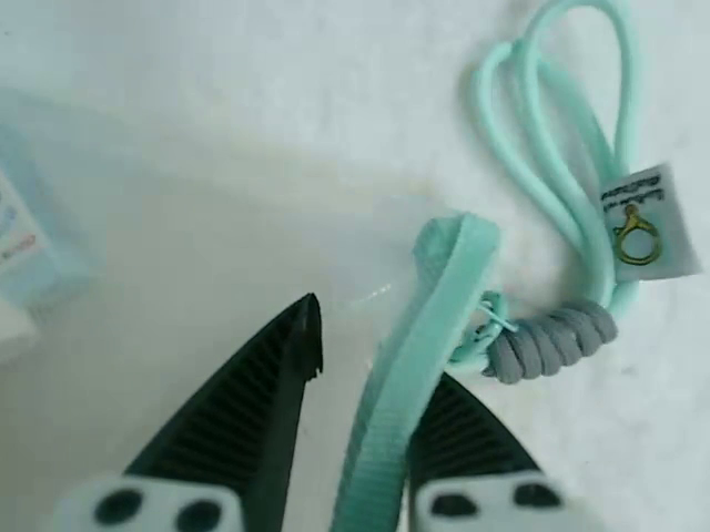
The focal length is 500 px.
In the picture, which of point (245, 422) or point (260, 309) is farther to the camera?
point (260, 309)

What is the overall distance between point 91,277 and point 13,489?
7.3 centimetres

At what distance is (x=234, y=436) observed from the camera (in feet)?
0.303

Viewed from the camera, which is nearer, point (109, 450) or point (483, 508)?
point (483, 508)

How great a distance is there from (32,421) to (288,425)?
10.5 cm

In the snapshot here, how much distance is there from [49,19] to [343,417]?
0.165m

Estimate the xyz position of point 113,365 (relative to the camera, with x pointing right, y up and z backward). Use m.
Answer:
(-0.081, -0.032, -0.162)

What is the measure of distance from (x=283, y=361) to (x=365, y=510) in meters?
0.035

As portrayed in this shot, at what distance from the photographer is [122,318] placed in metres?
0.162

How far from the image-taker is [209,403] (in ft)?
0.320

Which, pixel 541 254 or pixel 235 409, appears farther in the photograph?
pixel 541 254

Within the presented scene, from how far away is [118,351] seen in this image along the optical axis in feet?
0.532

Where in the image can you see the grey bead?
(555, 334)

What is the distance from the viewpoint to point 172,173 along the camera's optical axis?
0.542 ft

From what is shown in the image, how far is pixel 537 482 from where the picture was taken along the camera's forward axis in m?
0.076

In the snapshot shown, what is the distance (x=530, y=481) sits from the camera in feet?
0.247

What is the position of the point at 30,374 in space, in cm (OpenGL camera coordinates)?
(-10.7, -3.4, -15.9)

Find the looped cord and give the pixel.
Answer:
(555,155)

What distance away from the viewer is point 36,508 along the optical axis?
0.160 m
